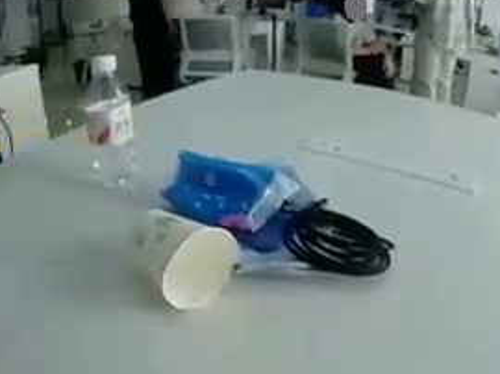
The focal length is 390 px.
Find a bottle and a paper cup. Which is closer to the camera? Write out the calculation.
Bottle: at (106, 106), depth ≈ 44.7 cm
Paper cup: at (187, 258), depth ≈ 30.6 cm
Compare the depths: 30.6 < 44.7
Closer to the camera: paper cup
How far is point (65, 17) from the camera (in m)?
4.748
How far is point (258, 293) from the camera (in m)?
0.344
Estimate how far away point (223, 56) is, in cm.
280.7
